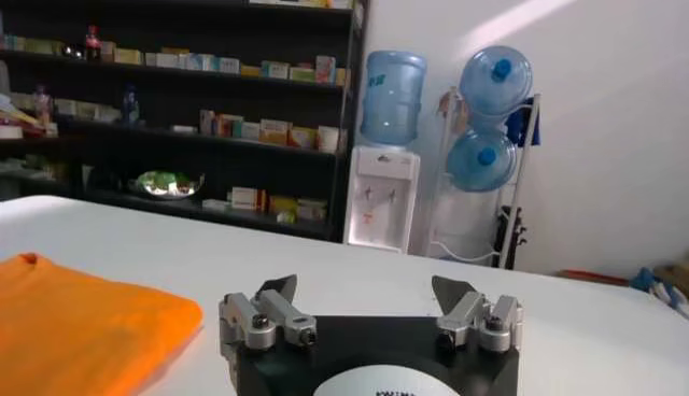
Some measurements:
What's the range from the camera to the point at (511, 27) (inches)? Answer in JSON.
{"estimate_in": 65.9}
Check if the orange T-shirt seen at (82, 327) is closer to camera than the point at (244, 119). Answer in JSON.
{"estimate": true}
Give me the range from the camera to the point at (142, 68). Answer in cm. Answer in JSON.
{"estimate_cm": 177.1}
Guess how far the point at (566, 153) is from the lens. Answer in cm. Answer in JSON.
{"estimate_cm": 176.6}
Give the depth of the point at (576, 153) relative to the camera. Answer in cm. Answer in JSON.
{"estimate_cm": 175.8}
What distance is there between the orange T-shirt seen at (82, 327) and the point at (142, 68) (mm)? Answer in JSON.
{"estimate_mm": 1834}
